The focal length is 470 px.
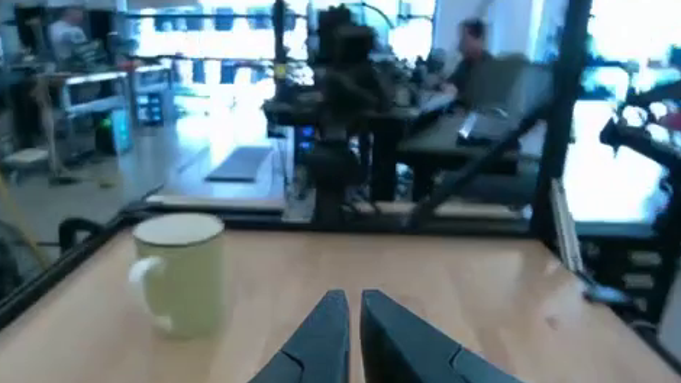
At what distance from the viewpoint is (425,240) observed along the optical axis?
810 millimetres

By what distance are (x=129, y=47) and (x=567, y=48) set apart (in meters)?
4.521

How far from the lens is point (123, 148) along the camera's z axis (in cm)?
447.8

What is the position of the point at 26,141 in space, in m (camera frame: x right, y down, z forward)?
(-2.886, -0.464, 4.124)

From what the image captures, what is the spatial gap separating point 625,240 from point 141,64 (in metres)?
4.586

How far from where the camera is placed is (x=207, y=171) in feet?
12.335

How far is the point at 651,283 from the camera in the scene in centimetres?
84.4

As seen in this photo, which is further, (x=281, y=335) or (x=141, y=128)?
(x=141, y=128)

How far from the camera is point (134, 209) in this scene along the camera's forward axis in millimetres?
843

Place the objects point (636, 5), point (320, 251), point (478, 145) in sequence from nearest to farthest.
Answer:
1. point (320, 251)
2. point (478, 145)
3. point (636, 5)

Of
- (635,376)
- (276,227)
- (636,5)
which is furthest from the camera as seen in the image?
(636,5)

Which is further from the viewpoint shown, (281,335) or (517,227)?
(517,227)

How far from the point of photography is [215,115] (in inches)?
186.37

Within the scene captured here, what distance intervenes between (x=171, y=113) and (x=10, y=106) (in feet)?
4.592

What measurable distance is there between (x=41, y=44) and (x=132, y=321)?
173.04 inches

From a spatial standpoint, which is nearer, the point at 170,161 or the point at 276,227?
the point at 276,227

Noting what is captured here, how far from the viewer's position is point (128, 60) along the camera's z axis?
4.441m

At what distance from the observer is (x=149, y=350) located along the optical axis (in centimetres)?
47.8

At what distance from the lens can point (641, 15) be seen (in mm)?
3822

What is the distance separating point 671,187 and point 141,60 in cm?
460.2

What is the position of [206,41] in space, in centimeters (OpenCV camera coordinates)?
(-129.4, -143.4, 451.1)

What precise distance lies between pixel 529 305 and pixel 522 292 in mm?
36

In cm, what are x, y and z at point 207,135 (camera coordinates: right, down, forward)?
(-139.9, -58.2, 488.5)
